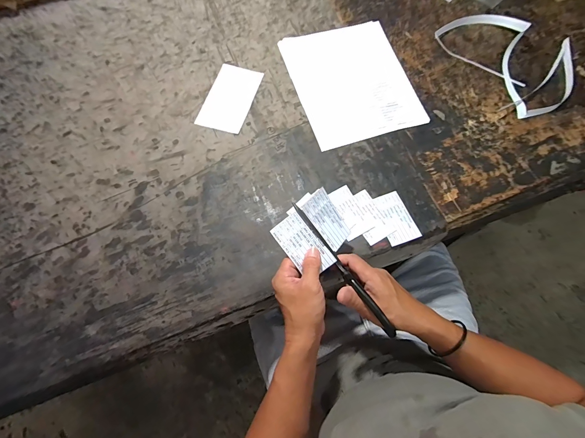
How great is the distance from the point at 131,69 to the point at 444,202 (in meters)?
0.66

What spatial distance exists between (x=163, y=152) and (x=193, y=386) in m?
0.88

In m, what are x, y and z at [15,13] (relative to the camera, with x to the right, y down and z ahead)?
(-0.597, -0.443, 0.641)

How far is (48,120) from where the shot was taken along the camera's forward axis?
0.56 m

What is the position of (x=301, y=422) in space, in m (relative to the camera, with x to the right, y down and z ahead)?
(0.011, 0.238, 0.349)

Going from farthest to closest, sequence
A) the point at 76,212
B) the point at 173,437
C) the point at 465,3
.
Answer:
the point at 173,437 > the point at 465,3 > the point at 76,212

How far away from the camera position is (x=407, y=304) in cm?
38.9

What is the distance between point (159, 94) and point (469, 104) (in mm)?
610

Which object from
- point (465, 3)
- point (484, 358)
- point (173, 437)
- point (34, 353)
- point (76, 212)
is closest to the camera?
point (484, 358)

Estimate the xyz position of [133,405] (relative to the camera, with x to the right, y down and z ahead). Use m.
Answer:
(-0.544, 0.638, 1.019)

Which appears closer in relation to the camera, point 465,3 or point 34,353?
point 34,353

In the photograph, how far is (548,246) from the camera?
1.22 metres

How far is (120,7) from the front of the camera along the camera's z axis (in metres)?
0.66

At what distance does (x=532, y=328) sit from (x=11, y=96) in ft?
5.48

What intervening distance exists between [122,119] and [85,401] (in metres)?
0.99

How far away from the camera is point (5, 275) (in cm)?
46.0

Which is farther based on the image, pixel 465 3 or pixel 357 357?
pixel 465 3

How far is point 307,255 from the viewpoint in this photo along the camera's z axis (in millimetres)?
408

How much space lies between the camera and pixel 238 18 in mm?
661

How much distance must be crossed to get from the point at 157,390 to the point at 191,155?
91.7cm

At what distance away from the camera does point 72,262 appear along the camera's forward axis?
0.47 m

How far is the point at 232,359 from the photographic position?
1.08 m

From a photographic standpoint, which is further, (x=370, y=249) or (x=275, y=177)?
(x=275, y=177)
